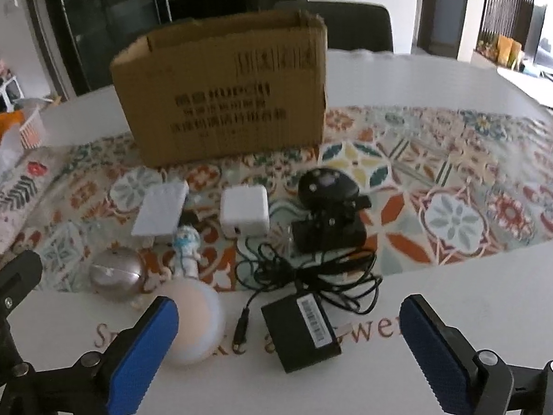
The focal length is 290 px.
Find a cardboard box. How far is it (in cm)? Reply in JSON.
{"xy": [215, 87], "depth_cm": 26.8}
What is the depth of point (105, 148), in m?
0.397
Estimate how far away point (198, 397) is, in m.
0.179
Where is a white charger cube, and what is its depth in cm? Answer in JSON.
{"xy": [243, 215], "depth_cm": 25.3}
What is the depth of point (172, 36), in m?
0.328
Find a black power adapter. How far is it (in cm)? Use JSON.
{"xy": [303, 337], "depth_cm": 18.1}
